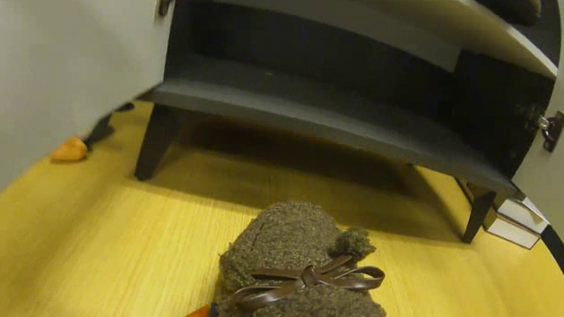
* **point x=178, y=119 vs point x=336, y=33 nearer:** point x=178, y=119
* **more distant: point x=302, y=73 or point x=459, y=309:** point x=302, y=73
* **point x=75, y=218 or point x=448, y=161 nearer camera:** point x=75, y=218
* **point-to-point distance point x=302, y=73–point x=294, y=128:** 306 mm
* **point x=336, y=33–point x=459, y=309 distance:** 492 mm
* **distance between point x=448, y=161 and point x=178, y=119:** 276 mm
